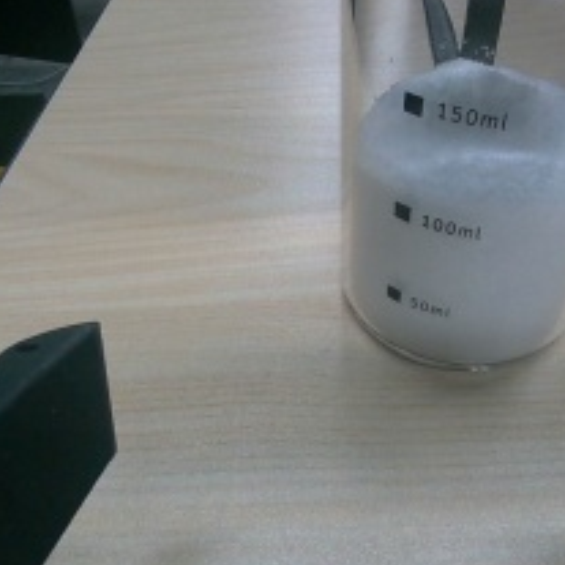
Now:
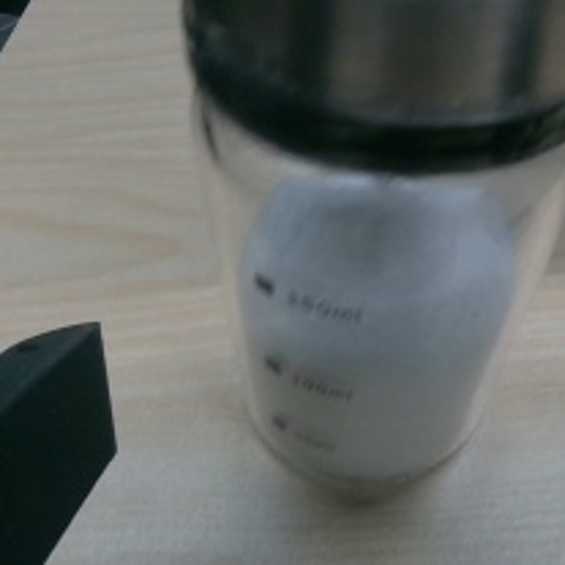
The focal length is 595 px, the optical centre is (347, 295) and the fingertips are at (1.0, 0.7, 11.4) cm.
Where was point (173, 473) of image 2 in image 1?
[276, 361]
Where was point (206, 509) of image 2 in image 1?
[310, 390]
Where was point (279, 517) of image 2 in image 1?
[385, 397]
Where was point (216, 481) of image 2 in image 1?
[320, 368]
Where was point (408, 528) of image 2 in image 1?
[509, 406]
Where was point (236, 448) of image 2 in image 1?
[338, 342]
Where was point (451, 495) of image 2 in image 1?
[549, 381]
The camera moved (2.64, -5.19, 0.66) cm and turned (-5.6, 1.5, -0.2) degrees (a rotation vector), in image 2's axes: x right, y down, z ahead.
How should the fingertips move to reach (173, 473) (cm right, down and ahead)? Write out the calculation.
Match in image 1: (276, 361)
Lens distortion: small
Without the rotation = (276, 361) rotated by (5.6, -1.5, 0.2) degrees = (260, 302)
Shift in y = 302 - 473 = -171 px
Pixels from centre = 302 - 295 = 7 px
Depth = (focal length * move down - pixels from centre * move ahead) / shift = (595 * (-5.19) - 7 * 0.66) / (-171) = (-3088.05 - 4.62) / (-171) = -3092.67 / (-171) = 18.1 cm
Right of the camera = (x - centre x) * depth / focal length = (173 - 347) * 18.1 / 595 = -5.3 cm
Down from the camera = (y - centre y) * depth / focal length = (473 - 295) * 18.1 / 595 = 5.4 cm
Offset = (right, down, depth) - fingertips = (-5.3, 5.4, 18.1) - (1.0, 0.7, 11.4) = (-6.3, 4.7, 6.7) cm
Would the fingertips close on that exact spot? no
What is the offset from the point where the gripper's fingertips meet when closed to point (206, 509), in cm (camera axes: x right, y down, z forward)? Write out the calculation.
Match in image 1: (310, 390)
Lens distortion: small
Without the rotation = (310, 390) rotated by (5.6, -1.5, 0.2) degrees = (295, 331)
Shift in y = 331 - 509 = -178 px
Pixels from centre = 331 - 295 = 36 px
Depth = (focal length * move down - pixels from centre * move ahead) / shift = (595 * (-5.19) - 36 * 0.66) / (-178) = (-3088.05 - 23.76) / (-178) = -3111.81 / (-178) = 17.5 cm
Right of the camera = (x - centre x) * depth / focal length = (206 - 347) * 17.5 / 595 = -4.1 cm
Down from the camera = (y - centre y) * depth / focal length = (509 - 295) * 17.5 / 595 = 6.3 cm
Offset = (right, down, depth) - fingertips = (-4.1, 6.3, 17.5) - (1.0, 0.7, 11.4) = (-5.1, 5.6, 6.1) cm
Would the fingertips close on that exact spot? no
